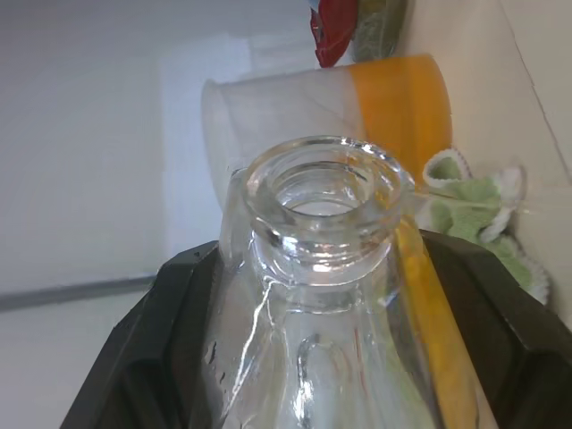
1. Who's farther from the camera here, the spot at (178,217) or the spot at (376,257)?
Comparing the spot at (178,217) with the spot at (376,257), the object at greater depth is the spot at (178,217).
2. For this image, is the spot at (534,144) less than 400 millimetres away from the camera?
Yep
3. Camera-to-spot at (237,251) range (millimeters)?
The z-distance from the camera to the spot at (237,251) is 82 millimetres.
